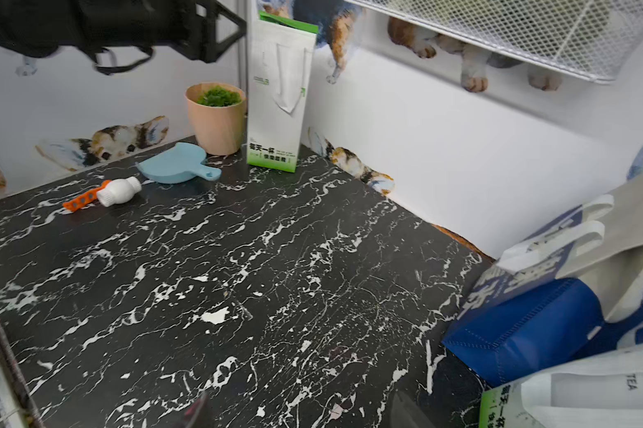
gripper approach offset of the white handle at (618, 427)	7.2 centimeters
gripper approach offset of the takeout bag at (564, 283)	18.8 centimeters
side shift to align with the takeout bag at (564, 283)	right 27.5 centimeters
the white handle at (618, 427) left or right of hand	right
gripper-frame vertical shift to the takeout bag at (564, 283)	down 7.3 centimeters
